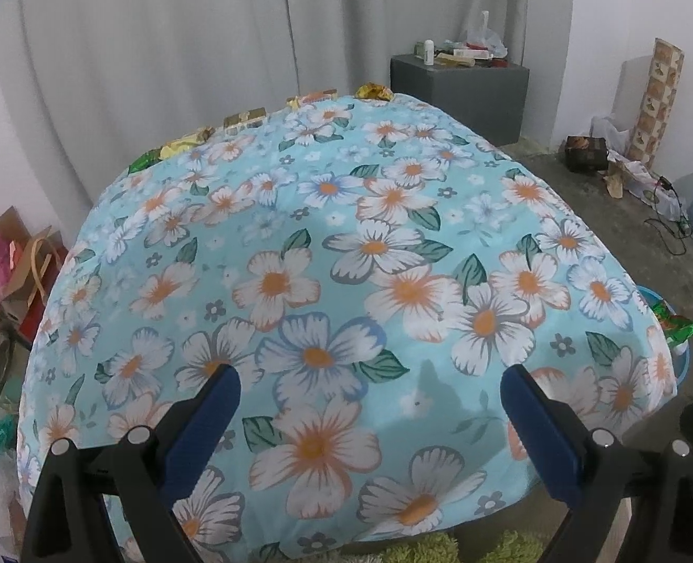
<question>From the camera, how far is the blue floral cloth seen at x=345, y=263?</question>
<answer>23.5 centimetres</answer>
<question>what is distance between the spot at pixel x=486, y=52 and the spot at pixel x=366, y=376</question>
<answer>143.8 centimetres</answer>
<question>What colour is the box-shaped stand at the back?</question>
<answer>The stand is grey.</answer>
<question>What's the 3D distance the spot at pixel x=222, y=150 to the blue floral cloth seen at x=345, y=263?</question>
<answer>30.0 centimetres</answer>
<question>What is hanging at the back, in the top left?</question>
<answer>A pale grey curtain</answer>
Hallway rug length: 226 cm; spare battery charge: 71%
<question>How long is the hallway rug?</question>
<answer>226 cm</answer>
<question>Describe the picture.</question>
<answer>Two dark gripper fingers reach in from the bottom over a large surface covered with a floral cloth, with a curtain, a grey box-shaped stand and assorted clutter around it.</answer>
